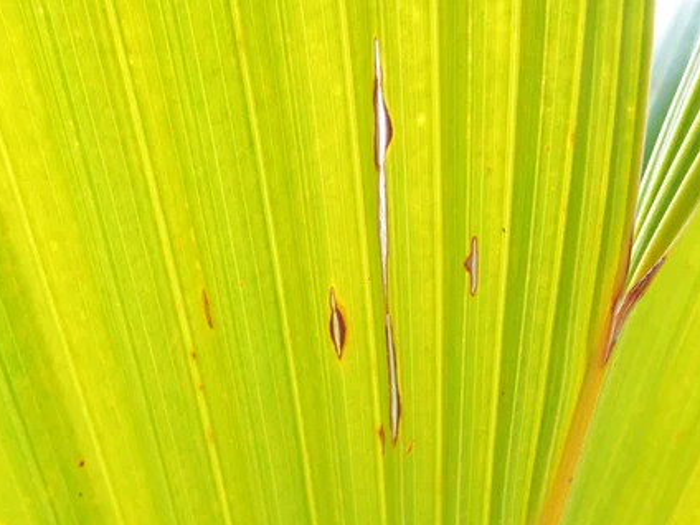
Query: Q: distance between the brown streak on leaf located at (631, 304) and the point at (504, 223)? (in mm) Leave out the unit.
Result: 35
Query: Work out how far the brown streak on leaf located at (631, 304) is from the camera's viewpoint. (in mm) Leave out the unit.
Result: 230
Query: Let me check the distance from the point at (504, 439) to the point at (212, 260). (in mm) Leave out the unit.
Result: 76
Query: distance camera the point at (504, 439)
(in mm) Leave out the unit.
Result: 235
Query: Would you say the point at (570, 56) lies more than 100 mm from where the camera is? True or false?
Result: True
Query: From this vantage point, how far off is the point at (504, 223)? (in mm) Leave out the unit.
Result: 215
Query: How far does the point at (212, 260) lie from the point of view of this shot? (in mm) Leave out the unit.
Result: 196
